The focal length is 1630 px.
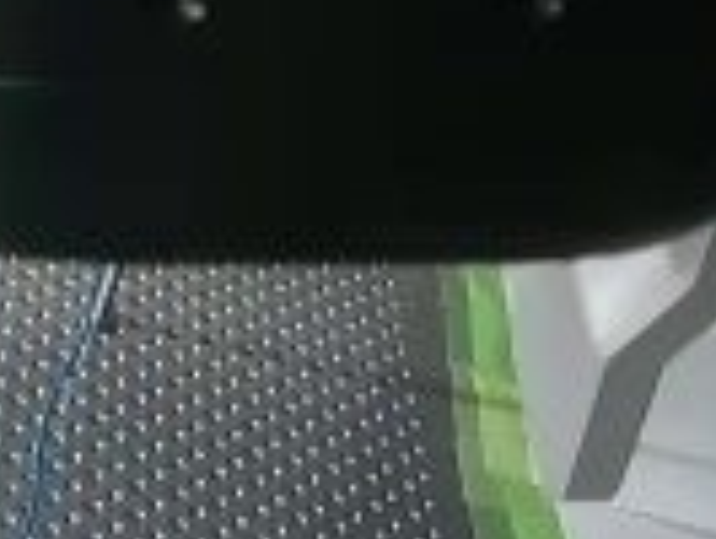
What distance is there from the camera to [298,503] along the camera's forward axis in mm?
779

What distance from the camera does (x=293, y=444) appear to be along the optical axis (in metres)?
0.812

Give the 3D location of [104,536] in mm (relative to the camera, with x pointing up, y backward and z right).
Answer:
(-118, -713, -111)

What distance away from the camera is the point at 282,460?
79.8cm

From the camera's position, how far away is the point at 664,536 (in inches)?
34.20

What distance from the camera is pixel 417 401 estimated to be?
879 millimetres

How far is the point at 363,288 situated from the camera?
94.4 cm

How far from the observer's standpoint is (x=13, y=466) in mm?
727

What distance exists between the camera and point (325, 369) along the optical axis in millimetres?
873

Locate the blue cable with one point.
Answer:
(29, 520)
